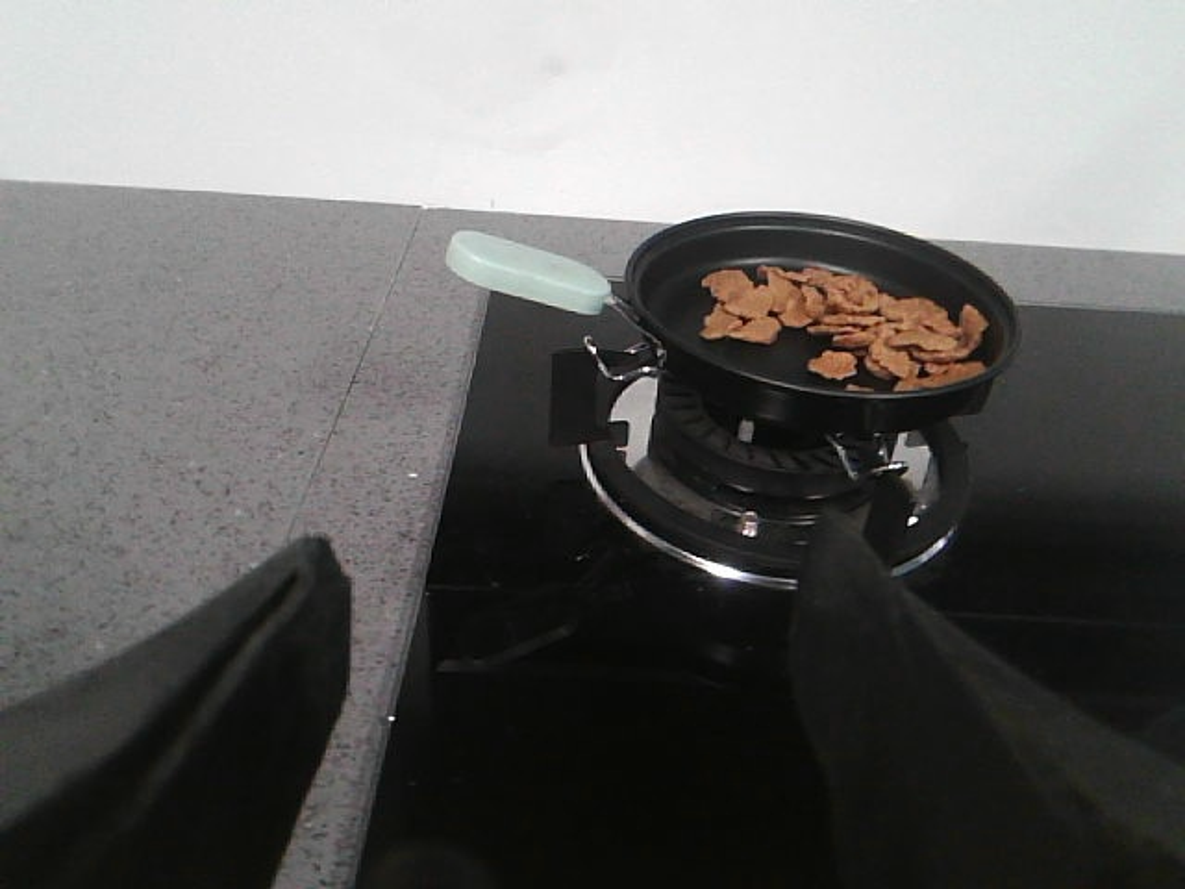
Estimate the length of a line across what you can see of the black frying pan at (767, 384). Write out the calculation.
Real size ≈ 15.3 cm
Opposite edges: (626, 296), (1013, 351)
Apparent size = √((1013 − 626)² + (351 − 296)²) = 391 px
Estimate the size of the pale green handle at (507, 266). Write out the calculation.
Real size ≈ 6.4 cm
Opposite edges: (447, 250), (609, 295)
Apparent size = √((609 − 447)² + (295 − 250)²) = 168 px
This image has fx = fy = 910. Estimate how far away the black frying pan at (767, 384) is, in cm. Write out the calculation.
Distance = focal length × real size ÷ apparent size = 910 × 15.3 ÷ 391 = 35.6 cm
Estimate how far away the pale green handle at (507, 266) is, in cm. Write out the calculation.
Distance = focal length × real size ÷ apparent size = 910 × 6.4 ÷ 168 = 34.7 cm
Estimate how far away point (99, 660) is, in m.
0.322
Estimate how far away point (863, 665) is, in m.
0.101
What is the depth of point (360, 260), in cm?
57.9
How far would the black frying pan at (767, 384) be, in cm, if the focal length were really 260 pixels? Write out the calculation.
Distance = focal length × real size ÷ apparent size = 260 × 15.3 ÷ 391 = 10.2 cm
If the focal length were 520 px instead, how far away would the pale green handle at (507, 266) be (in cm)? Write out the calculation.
Distance = focal length × real size ÷ apparent size = 520 × 6.4 ÷ 168 = 19.8 cm
